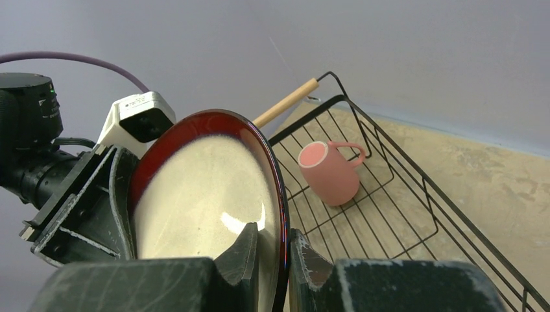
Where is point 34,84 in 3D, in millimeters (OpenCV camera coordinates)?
(-213, -65, 240)

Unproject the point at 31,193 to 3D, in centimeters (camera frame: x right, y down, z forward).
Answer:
(-22.4, 3.0, 25.0)

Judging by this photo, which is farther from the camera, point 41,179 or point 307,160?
point 307,160

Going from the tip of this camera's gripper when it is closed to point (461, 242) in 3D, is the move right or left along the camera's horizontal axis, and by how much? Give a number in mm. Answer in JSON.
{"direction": "right", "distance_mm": 252}

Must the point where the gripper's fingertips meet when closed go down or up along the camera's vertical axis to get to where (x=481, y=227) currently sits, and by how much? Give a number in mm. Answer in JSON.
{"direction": "down", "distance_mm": 56}

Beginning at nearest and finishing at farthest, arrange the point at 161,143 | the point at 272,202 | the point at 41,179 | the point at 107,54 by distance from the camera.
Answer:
1. the point at 272,202
2. the point at 161,143
3. the point at 41,179
4. the point at 107,54

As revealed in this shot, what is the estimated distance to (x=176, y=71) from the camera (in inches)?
25.94

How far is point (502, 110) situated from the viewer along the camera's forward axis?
1.332 feet

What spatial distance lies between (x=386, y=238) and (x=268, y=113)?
0.28m

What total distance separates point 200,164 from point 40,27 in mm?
560

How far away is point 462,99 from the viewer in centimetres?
44.4

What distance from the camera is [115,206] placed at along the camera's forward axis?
0.23m

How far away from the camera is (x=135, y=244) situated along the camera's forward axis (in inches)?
8.69

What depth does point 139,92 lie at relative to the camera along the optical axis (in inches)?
25.01

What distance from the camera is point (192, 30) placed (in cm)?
64.8

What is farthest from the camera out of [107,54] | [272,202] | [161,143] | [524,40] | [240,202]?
[107,54]

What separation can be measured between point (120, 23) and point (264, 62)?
1.132ft

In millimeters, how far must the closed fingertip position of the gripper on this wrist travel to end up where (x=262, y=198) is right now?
18

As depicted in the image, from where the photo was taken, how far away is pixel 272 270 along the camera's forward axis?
12.2 centimetres

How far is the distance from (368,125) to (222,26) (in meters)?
0.42

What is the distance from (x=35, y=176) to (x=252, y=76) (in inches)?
22.84

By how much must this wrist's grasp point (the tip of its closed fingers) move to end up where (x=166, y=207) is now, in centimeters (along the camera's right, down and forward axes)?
(-8.4, 0.0, 6.7)

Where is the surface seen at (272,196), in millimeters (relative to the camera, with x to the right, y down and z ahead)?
(-4, 19, 143)

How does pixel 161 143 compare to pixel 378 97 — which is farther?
pixel 378 97

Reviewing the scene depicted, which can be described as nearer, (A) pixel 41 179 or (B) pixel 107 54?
(A) pixel 41 179

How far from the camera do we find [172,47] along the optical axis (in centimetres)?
63.8

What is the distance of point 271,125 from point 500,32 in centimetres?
58.1
